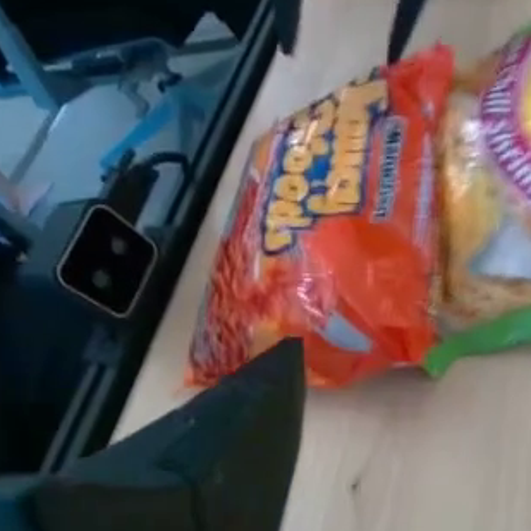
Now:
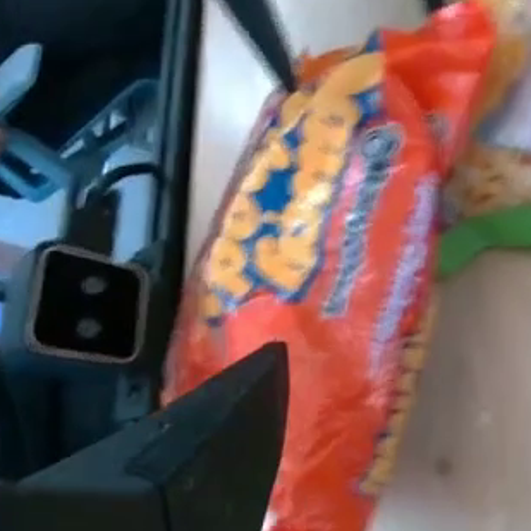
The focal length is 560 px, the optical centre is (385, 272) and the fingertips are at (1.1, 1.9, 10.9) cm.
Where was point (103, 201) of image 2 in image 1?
[143, 178]
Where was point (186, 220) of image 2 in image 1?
[203, 218]
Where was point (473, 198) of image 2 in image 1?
[465, 313]
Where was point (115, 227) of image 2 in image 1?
[145, 202]
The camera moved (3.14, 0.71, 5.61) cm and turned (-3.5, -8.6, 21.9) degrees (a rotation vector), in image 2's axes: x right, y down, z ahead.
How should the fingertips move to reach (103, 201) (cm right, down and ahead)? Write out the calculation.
Match in image 1: (143, 178)
Lens distortion: small
Without the rotation = (143, 178) rotated by (3.5, 8.6, -21.9) degrees = (212, 227)
Shift in x = 212 - 103 = 109 px
Pixels from centre = 212 - 385 = -173 px
Depth = (focal length · move right - pixels from centre · move ahead) / shift = (560 · 3.14 - (-173) · 5.61) / 109 = (1758.4 - (-970.53)) / 109 = 2728.93 / 109 = 25.0 cm
Right of the camera = (x - centre x) · depth / focal length = (103 - 385) · 25.0 / 560 = -12.6 cm
Down from the camera = (y - centre y) · depth / focal length = (201 - 272) · 25.0 / 560 = -3.2 cm
From the fingertips = (right, down, depth) - fingertips = (-12.6, -3.2, 25.0) - (1.1, 1.9, 10.9) = (-13.7, -5.1, 14.1) cm
Would closing now pinch that exact spot? no
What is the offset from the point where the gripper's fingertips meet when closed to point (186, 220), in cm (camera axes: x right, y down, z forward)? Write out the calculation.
Match in image 1: (203, 218)
Lens distortion: small
Without the rotation = (203, 218) rotated by (3.5, 8.6, -21.9) degrees = (277, 241)
Shift in x = 277 - 186 = 91 px
Pixels from centre = 277 - 385 = -108 px
Depth = (focal length · move right - pixels from centre · move ahead) / shift = (560 · 3.14 - (-108) · 5.61) / 91 = (1758.4 - (-605.88)) / 91 = 2364.28 / 91 = 26.0 cm
Right of the camera = (x - centre x) · depth / focal length = (186 - 385) · 26.0 / 560 = -9.2 cm
Down from the camera = (y - centre y) · depth / focal length = (220 - 272) · 26.0 / 560 = -2.4 cm
From the fingertips = (right, down, depth) - fingertips = (-9.2, -2.4, 26.0) - (1.1, 1.9, 10.9) = (-10.3, -4.3, 15.1) cm
Would closing now pinch that exact spot? no
